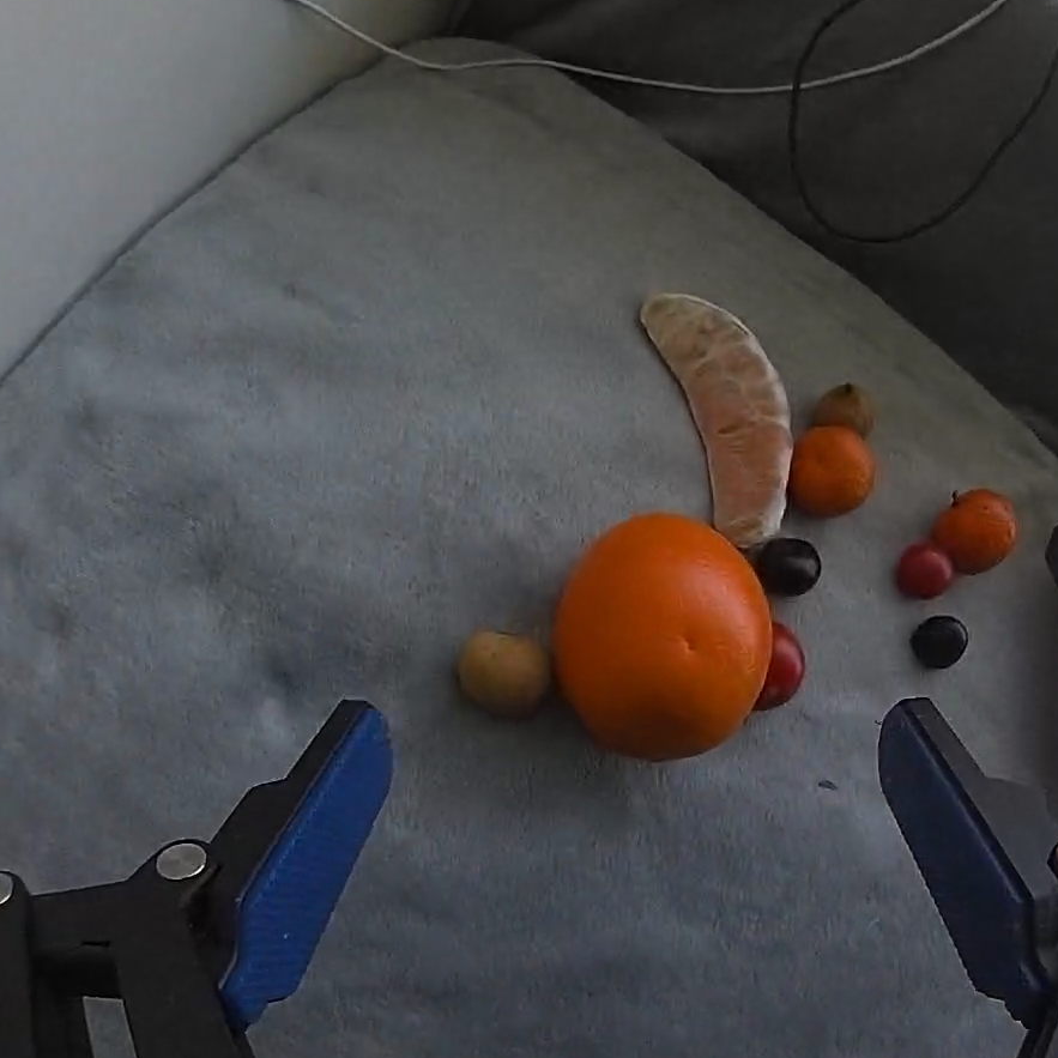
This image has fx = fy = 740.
Prompt: is the pale round fruit near (502, 667) over 60 mm wide
Response: No.

Prompt: Nearer to camera: the large round orange near (661, 635), or the grey cloth near (342, 419)?
Response: large round orange

Prompt: the peeled citrus segment near (727, 381) vs the pale round fruit near (502, 667), which is further away
Response: peeled citrus segment

Prompt: Please work out how wide the large round orange near (661, 635) is. I need it in mm. A rough figure will do. Digits only.
Response: 62

